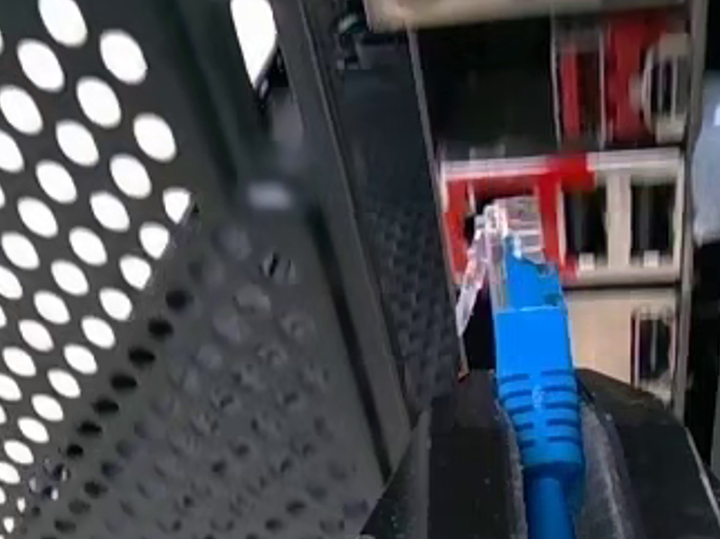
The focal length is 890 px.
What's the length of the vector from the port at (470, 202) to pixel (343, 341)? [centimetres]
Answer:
2.8
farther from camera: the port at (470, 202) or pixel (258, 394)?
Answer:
pixel (258, 394)
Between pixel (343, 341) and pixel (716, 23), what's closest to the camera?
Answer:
pixel (716, 23)
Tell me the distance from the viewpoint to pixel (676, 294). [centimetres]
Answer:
12.1
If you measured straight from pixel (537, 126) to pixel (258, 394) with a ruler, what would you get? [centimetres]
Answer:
6.0
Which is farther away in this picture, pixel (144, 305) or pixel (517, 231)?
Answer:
pixel (144, 305)
